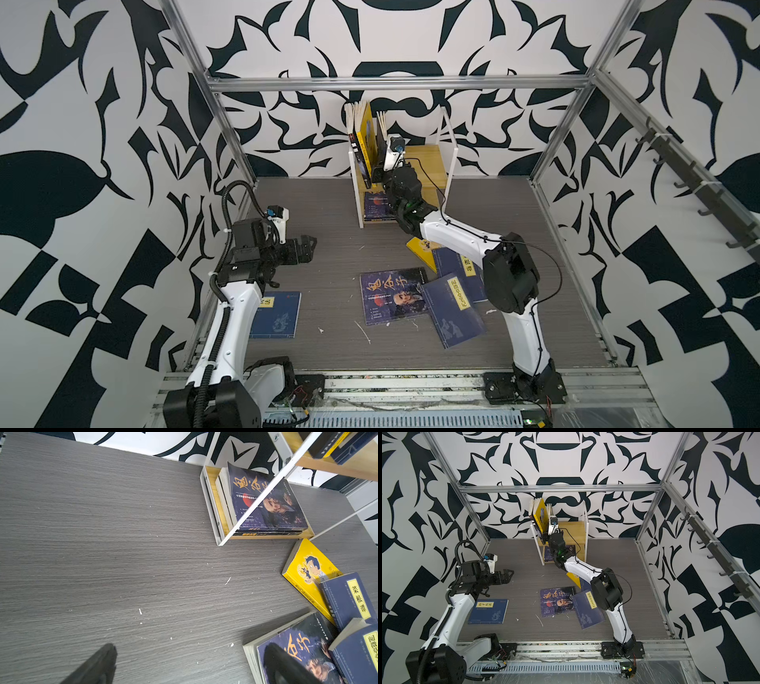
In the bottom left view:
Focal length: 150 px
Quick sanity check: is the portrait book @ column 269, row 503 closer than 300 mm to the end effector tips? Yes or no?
no
